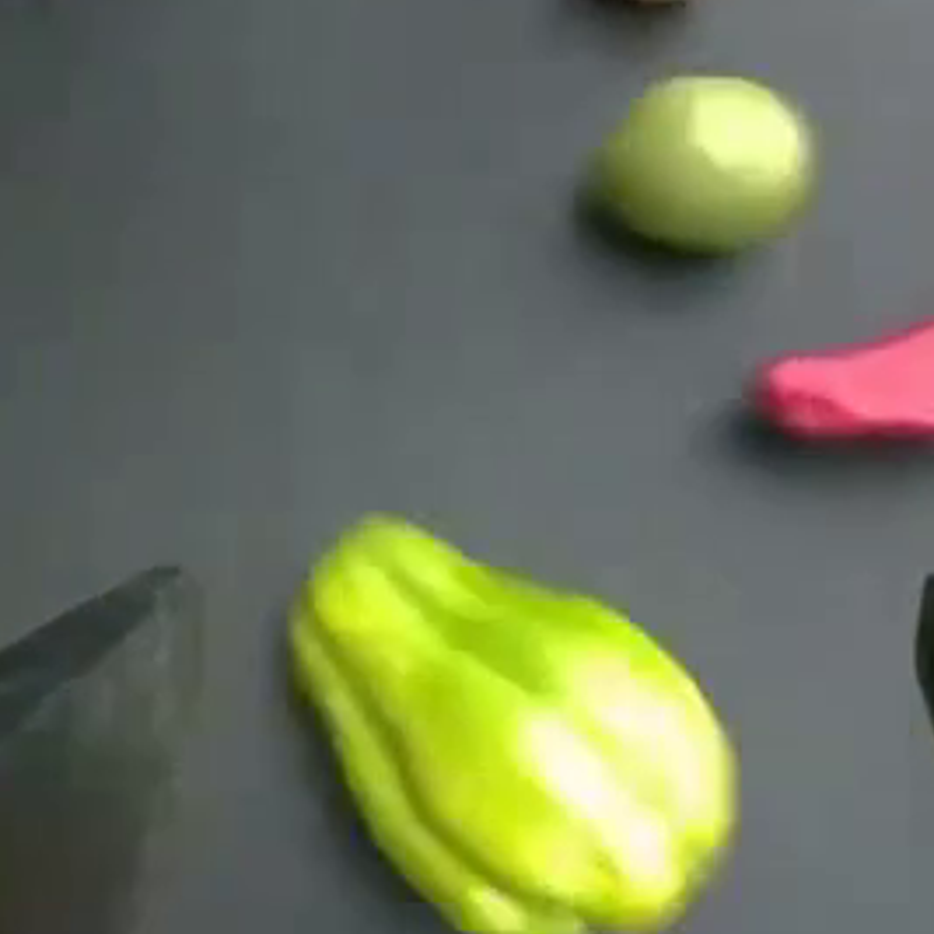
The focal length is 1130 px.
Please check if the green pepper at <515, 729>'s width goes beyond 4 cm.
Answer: Yes
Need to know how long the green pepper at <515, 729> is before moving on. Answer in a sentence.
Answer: Tip to tip, the green pepper at <515, 729> measures about 10.3 cm.
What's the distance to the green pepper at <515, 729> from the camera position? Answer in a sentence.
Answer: The photo places the green pepper at <515, 729> at a depth of 21.7 cm.
